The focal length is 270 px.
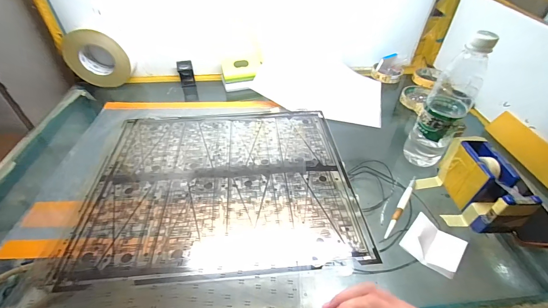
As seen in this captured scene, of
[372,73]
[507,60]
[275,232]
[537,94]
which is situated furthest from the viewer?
[372,73]

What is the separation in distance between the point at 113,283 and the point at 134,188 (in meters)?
0.16

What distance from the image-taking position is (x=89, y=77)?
0.67m

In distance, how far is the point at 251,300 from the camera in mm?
318

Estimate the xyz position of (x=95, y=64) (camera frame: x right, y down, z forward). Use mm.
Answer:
(-454, -228, 676)

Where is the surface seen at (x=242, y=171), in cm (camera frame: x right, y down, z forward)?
(-5.6, 3.2, 47.4)

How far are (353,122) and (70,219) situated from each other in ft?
1.84

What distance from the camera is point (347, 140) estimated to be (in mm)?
810

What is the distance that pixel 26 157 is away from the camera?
523 millimetres

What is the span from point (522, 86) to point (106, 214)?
79.8 cm

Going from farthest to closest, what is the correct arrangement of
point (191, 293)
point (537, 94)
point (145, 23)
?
1. point (145, 23)
2. point (537, 94)
3. point (191, 293)

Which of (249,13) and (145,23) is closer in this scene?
(145,23)

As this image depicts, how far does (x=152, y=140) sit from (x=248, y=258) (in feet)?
1.05

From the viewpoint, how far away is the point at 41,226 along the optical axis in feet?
1.28

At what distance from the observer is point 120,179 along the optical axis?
0.46 meters

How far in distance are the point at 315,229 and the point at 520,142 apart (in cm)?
48.2

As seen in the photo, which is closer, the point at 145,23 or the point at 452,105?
the point at 452,105

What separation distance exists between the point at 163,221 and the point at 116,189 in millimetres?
113

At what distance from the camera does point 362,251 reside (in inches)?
14.49

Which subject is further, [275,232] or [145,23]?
[145,23]

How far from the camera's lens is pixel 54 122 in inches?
23.96

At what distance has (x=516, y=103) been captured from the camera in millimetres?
548

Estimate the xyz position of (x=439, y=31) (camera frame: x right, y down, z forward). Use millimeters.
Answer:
(465, -345, 749)
